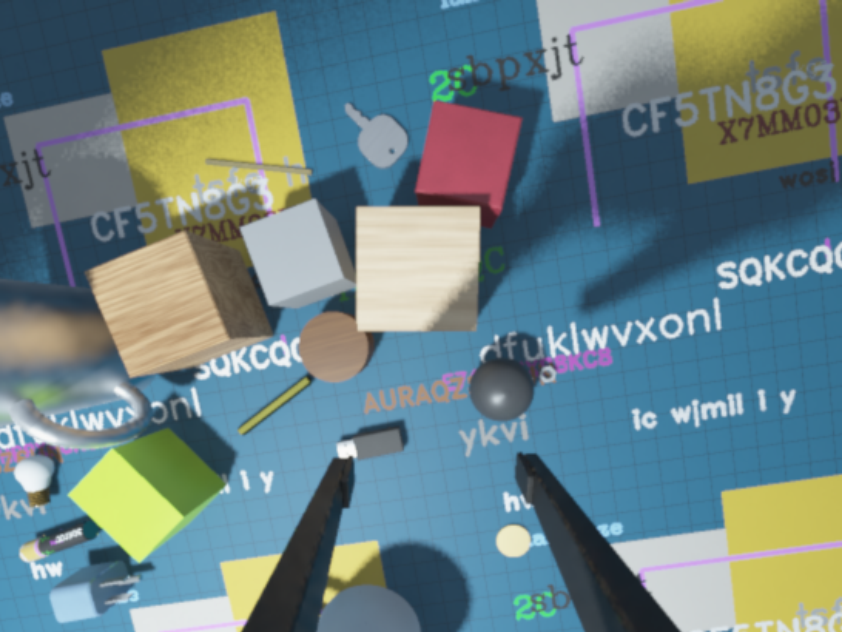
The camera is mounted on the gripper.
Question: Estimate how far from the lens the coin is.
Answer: That's 28.6 cm.

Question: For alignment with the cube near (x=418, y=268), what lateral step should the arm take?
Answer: Roughly 0.5 cm left for the cube near (x=418, y=268).

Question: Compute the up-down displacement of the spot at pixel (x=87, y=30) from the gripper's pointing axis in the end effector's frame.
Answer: Target offset 21.1 cm up.

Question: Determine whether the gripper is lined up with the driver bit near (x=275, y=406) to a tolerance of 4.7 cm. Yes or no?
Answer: No.

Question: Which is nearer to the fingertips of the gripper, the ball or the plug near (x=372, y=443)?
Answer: It's the ball that's closer.

